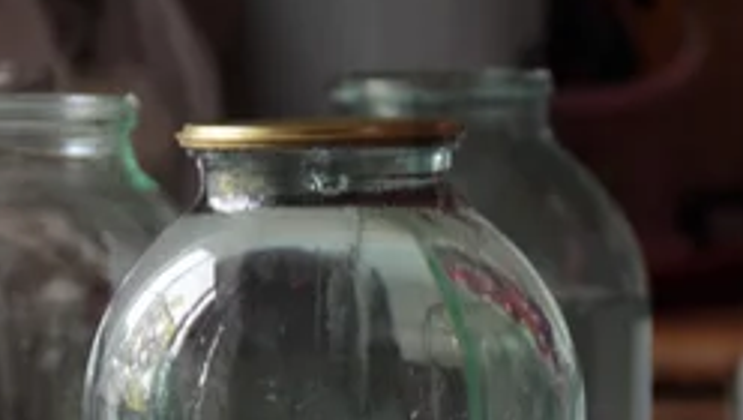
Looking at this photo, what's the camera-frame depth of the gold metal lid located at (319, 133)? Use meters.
1.631 m
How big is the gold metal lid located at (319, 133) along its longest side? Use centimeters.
8.7 cm
